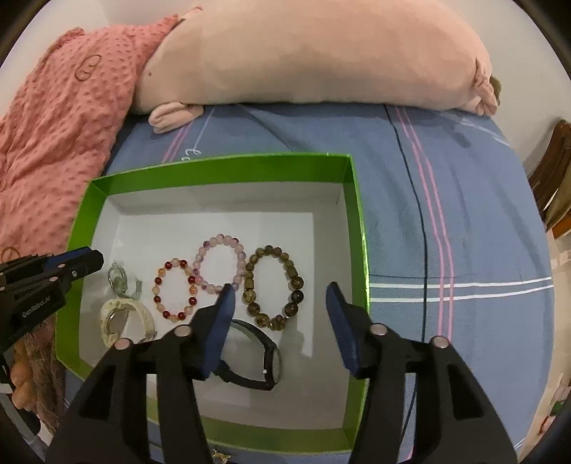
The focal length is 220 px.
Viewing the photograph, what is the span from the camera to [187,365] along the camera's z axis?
58 mm

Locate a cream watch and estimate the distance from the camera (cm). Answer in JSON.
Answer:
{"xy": [123, 321], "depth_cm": 17.7}

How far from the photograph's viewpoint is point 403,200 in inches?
8.43

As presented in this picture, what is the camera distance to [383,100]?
0.837 feet

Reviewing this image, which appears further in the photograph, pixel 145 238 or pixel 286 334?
pixel 145 238

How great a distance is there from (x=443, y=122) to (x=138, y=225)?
488 mm

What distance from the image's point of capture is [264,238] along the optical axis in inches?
8.20

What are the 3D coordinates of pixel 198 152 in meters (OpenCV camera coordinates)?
(-0.112, -0.108, 0.267)

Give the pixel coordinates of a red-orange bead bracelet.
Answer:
(175, 290)

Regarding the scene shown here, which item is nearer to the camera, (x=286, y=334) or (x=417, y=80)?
(x=286, y=334)

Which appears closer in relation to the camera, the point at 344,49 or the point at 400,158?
the point at 344,49

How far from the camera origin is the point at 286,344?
0.170m

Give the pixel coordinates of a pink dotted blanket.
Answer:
[60,135]

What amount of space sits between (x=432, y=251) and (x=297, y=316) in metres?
0.153

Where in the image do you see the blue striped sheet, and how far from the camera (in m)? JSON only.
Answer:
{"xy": [446, 221], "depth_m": 0.200}

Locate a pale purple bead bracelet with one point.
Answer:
(221,262)

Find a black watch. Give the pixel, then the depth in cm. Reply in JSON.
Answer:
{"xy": [266, 360], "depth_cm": 14.0}

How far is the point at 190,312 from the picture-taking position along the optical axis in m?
0.183

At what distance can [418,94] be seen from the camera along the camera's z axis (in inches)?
8.65

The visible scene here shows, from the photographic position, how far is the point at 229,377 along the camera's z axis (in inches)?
5.88

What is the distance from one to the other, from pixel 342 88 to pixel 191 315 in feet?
1.051

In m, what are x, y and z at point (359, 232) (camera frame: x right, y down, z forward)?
(0.049, -0.001, 0.132)

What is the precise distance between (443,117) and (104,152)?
58.4cm
